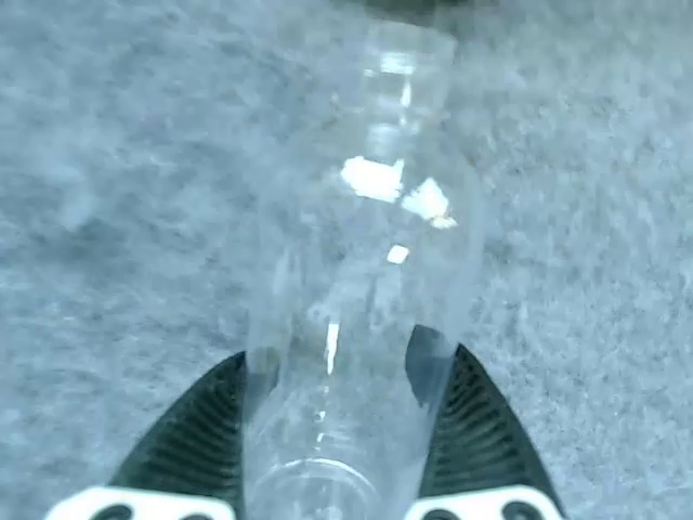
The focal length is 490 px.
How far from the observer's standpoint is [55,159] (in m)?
0.168

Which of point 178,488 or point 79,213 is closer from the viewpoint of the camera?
point 178,488

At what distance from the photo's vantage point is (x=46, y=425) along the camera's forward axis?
164 millimetres

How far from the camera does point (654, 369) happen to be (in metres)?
0.191

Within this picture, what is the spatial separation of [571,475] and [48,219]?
8.26 inches

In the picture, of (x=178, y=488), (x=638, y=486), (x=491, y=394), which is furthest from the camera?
(x=638, y=486)

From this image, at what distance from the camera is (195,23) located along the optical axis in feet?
0.577

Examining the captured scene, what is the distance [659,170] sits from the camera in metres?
0.194

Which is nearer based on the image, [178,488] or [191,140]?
[178,488]

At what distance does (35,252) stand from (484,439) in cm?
15.7

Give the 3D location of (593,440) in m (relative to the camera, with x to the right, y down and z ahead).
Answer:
(0.089, 0.068, 0.187)

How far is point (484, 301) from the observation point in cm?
18.4

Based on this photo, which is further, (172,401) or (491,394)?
(172,401)

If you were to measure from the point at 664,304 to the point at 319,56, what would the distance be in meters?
0.164

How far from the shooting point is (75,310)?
0.548 ft

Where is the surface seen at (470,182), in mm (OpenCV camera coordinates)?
(42, -29, 182)

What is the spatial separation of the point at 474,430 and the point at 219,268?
0.111 m

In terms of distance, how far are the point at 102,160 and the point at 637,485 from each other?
231 mm

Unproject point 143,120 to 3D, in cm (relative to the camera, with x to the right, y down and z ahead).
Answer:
(-7.6, -4.9, 17.2)

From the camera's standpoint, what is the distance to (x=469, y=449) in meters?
0.089

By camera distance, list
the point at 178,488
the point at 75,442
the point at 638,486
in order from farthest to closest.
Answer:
the point at 638,486
the point at 75,442
the point at 178,488

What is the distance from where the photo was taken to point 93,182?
0.556 feet
